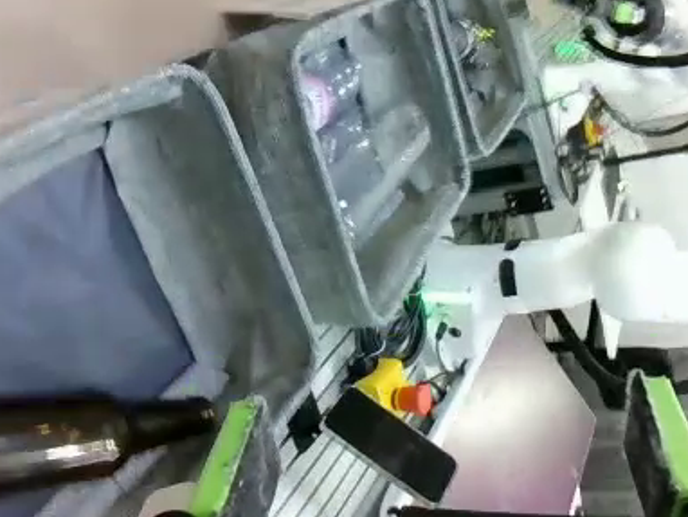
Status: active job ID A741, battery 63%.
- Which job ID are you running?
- I'm running job ID A741.
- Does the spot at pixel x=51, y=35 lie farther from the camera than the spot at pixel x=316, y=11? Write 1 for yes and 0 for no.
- 0
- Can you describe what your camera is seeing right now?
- I see several grey fabric bins in a row, one of them holding clear plastic bottles, and a dark brown glass bottle at the lower left. A white robot arm stands to the right, near a yellow box with a red button and a dark flat rectangular device. My green-edged gripper fingers show at the bottom and right.
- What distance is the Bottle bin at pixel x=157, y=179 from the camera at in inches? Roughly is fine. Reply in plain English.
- The Bottle bin at pixel x=157, y=179 sits 16 inches from the camera.
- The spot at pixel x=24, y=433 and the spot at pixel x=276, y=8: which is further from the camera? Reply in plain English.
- Between the spot at pixel x=24, y=433 and the spot at pixel x=276, y=8, the more distant from the lens is the spot at pixel x=276, y=8.
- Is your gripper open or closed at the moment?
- My gripper is open, with its two green-edged fingers wide apart.
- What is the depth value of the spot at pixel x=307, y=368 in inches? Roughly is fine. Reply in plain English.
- In this image, the depth of the spot at pixel x=307, y=368 is roughly 17 inches.
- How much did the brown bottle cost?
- I can't tell from the image.
